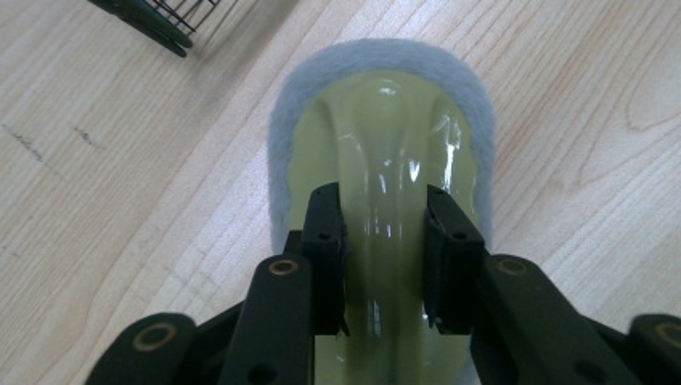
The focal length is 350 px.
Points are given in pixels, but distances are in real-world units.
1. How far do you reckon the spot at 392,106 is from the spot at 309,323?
About 5.5cm
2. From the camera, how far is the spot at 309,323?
About 5.7cm
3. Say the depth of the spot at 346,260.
About 8.5cm
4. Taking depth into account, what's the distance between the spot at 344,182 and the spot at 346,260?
About 1.9cm
